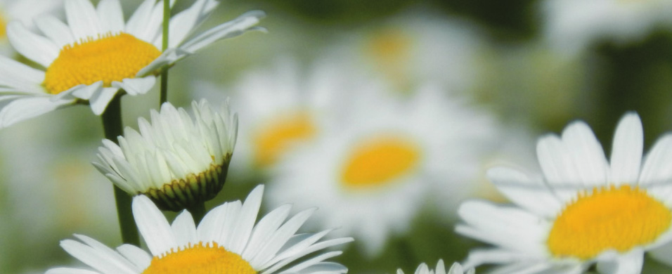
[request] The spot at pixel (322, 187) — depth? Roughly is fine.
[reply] Around 350 mm.
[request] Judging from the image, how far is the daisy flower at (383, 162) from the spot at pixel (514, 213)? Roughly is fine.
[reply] 85 mm or so.
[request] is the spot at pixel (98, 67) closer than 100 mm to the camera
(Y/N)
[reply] N
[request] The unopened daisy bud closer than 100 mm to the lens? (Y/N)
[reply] N
